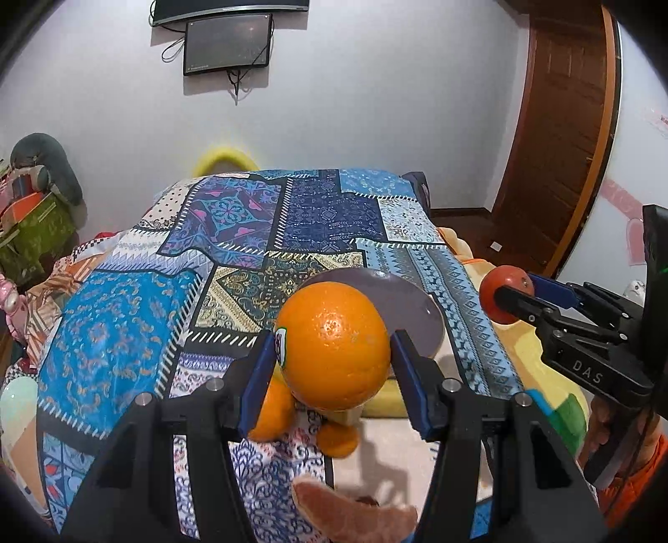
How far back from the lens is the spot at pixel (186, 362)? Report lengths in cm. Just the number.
23.5

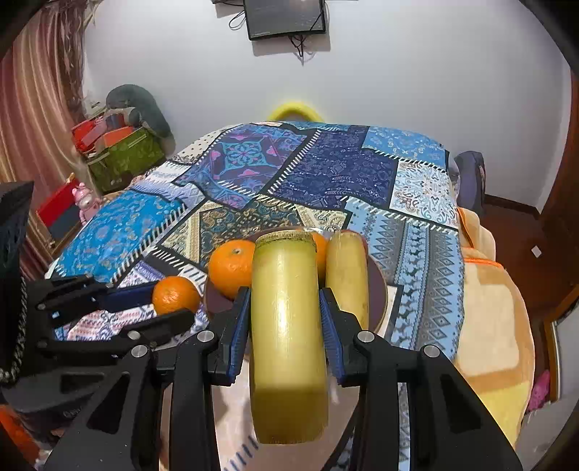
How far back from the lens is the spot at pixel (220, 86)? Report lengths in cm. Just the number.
105.9

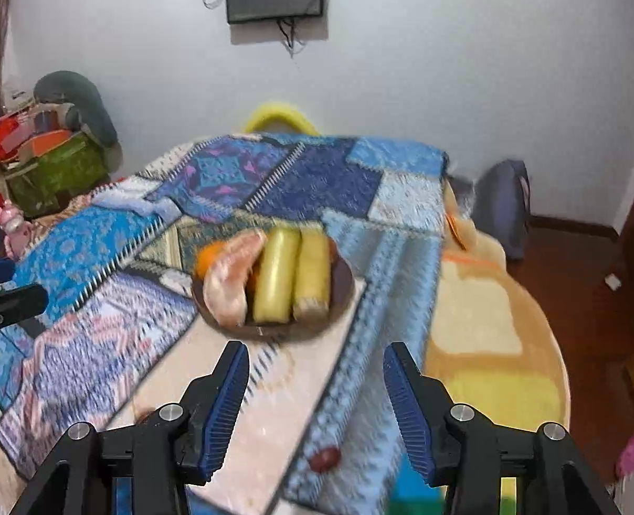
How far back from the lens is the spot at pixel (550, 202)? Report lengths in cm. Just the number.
144.0

